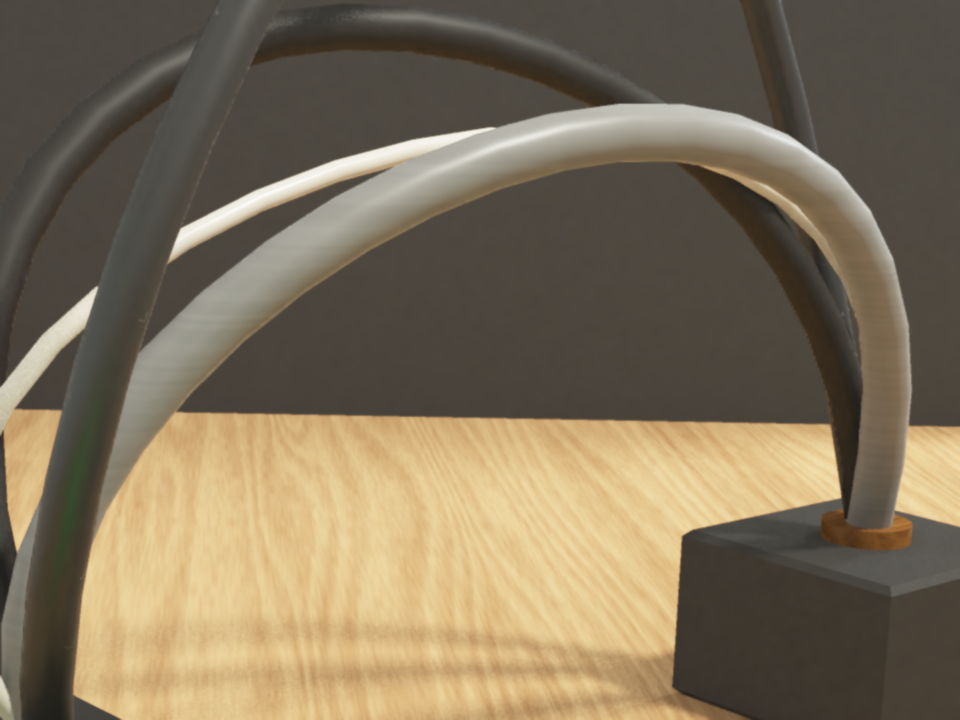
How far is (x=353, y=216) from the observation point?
0.417 meters

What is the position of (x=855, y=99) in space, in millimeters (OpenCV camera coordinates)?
(170, -118, 957)

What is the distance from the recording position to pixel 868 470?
0.569 meters

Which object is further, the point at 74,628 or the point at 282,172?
the point at 282,172

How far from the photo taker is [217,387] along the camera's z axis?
0.945 metres

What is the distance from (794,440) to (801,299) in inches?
15.69

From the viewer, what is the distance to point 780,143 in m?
0.479

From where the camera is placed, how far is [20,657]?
402mm

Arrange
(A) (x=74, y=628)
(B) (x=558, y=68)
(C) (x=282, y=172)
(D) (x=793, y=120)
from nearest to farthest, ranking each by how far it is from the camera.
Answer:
(A) (x=74, y=628) → (B) (x=558, y=68) → (D) (x=793, y=120) → (C) (x=282, y=172)

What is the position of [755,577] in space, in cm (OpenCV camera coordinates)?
(7.4, 5.9, 57.1)

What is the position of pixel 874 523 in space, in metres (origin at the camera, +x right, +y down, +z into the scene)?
(0.107, 0.045, 0.577)

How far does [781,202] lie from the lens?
1.775ft

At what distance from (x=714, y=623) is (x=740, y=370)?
0.400 m

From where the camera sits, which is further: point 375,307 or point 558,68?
point 375,307

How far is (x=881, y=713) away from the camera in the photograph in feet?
1.785

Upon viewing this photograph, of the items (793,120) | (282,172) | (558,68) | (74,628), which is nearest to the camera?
(74,628)

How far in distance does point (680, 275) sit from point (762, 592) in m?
0.405

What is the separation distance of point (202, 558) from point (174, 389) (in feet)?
1.037

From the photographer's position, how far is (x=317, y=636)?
0.635 metres

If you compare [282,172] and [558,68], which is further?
[282,172]

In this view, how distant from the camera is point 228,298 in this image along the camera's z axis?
16.08 inches

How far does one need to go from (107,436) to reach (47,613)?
0.036 metres

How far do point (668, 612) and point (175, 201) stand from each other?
1.150ft
